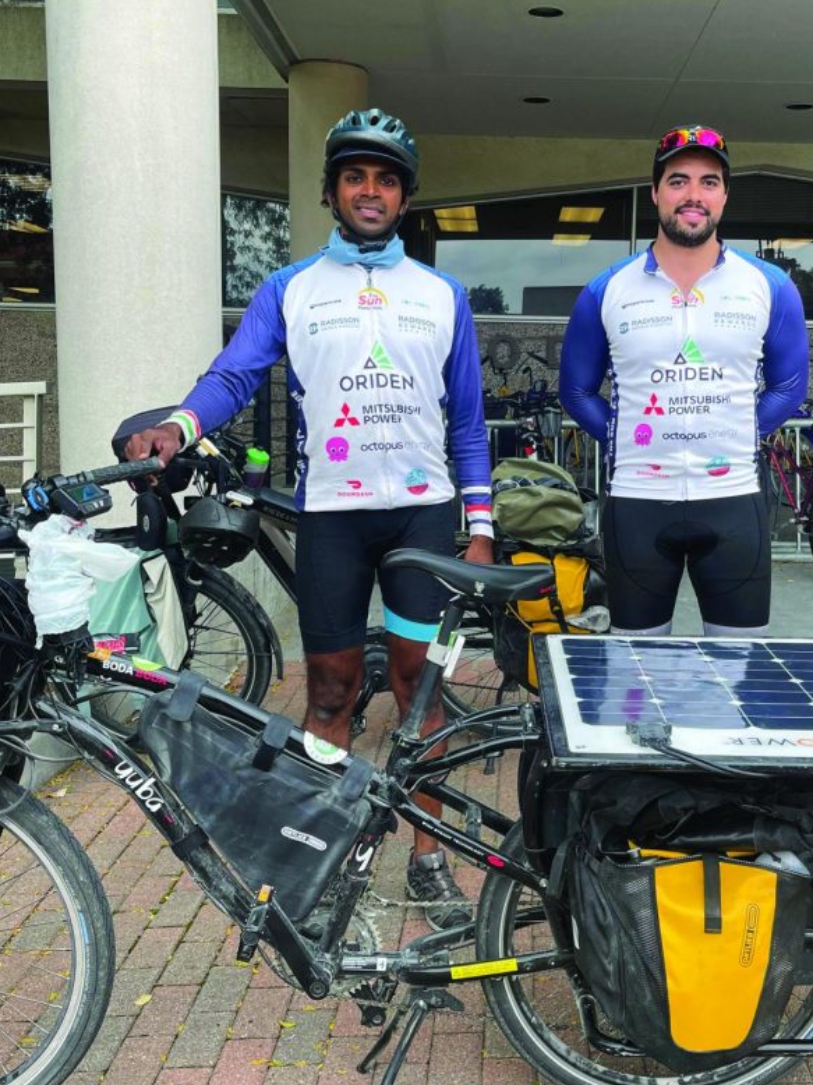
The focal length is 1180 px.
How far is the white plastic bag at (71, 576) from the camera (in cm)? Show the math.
Opposite edges: (55, 514), (55, 636)
Real size: about 22.8 cm
Size in pixels = 636 - 514 = 122 px
Depth = focal length * real size / size in pixels = 1180 * 22.8 / 122 = 220.5 cm
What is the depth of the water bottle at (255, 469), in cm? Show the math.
Opposite edges: (259, 448), (253, 487)
Real size: about 17.1 cm
Size in pixels = sqrt((259 - 253)^2 + (487 - 448)^2) = 39 px
Depth = focal length * real size / size in pixels = 1180 * 17.1 / 39 = 517.4 cm
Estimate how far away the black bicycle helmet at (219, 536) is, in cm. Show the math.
Opposite edges: (179, 530), (260, 530)
Real size: about 29.9 cm
Size in pixels = 260 - 179 = 81 px
Depth = focal length * real size / size in pixels = 1180 * 29.9 / 81 = 435.6 cm
